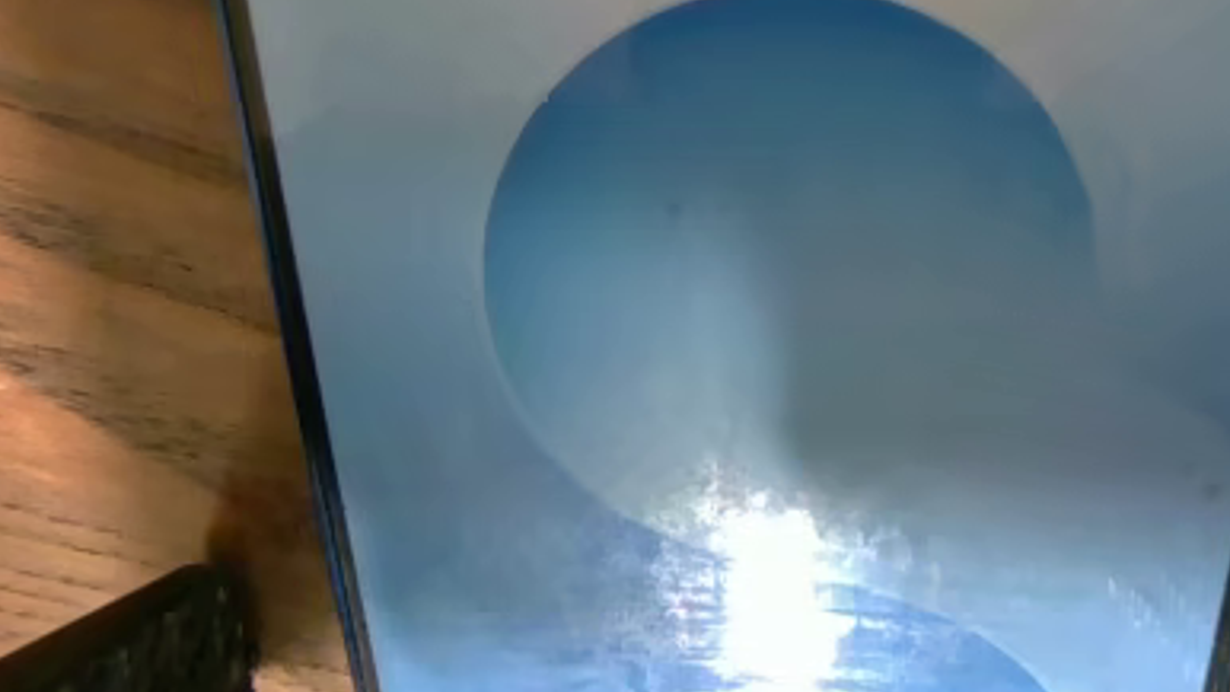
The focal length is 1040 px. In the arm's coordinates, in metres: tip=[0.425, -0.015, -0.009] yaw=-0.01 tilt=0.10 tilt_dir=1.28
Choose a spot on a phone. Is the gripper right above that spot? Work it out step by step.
Phone: at (798, 17)
Where the gripper would land: (749, 636)
Offset right in the picture ≈ 0.002 m
Offset up in the picture ≈ 0.057 m
Picture right, in the arm's axes = (cos(yaw), sin(yaw)) = (cos(-0.01), sin(-0.01)) = (1.000, -0.010)
Picture up, in the arm's axes = (-sin(yaw), cos(yaw)) = (0.010, 1.000)
Move = offset right * picture right + offset up * picture up = 0.002 * (1.000, -0.010) + 0.057 * (0.010, 1.000) = (0.003, 0.057) m
Target = tip + move = (0.425, -0.015) + (0.003, 0.057) = (0.428, 0.042) m
Distance to move = sqrt(0.003^2 + 0.057^2) = 0.057 m
Lined up (within 0.02 m)? 0.057 >= 0.02, so no
